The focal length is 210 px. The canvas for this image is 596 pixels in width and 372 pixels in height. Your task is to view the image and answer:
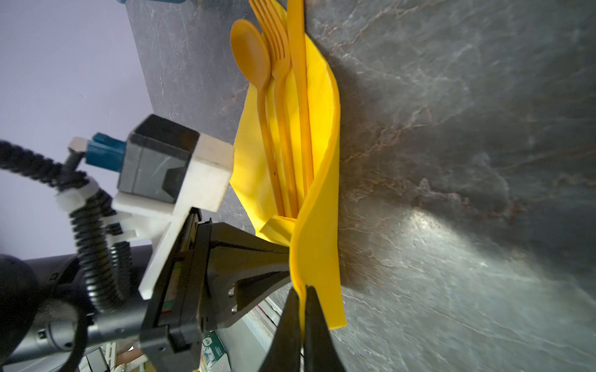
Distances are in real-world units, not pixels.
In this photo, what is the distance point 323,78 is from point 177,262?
14.5cm

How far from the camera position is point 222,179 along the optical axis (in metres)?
0.107

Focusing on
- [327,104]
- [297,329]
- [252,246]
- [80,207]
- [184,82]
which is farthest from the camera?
[184,82]

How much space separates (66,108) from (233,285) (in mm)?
629

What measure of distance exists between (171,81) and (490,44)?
0.429 metres

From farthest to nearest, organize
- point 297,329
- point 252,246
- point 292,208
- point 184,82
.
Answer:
point 184,82
point 292,208
point 252,246
point 297,329

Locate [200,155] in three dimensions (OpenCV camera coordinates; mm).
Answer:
(-49, -11, 102)

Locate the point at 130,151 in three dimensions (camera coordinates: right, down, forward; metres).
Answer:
(-0.073, -0.011, 0.089)

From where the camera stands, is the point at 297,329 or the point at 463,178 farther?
the point at 463,178

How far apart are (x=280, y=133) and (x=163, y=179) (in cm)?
9.3

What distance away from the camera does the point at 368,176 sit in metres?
0.129

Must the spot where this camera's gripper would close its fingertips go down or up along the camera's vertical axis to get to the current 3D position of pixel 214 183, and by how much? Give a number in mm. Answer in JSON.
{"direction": "up", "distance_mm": 48}

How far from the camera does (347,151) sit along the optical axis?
13.5cm

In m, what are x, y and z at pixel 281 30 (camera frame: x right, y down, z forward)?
(-0.014, -0.094, 0.140)

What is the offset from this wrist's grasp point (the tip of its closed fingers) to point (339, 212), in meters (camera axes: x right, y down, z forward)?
(0.029, -0.028, 0.059)

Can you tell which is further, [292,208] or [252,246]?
[292,208]

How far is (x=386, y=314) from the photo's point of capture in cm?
14.7

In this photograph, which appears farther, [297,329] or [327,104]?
[327,104]

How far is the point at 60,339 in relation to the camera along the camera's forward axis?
0.120m

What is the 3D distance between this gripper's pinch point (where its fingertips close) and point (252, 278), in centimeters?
9.3

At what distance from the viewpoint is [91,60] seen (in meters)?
0.481

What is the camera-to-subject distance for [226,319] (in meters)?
0.158

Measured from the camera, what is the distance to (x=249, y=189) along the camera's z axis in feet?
0.814

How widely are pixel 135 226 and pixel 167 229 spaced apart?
2.8 cm

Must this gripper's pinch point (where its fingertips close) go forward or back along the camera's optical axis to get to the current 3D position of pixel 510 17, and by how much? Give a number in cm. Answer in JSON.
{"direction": "back", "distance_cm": 2.2}

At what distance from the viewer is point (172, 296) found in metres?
0.119

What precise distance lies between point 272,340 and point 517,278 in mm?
105
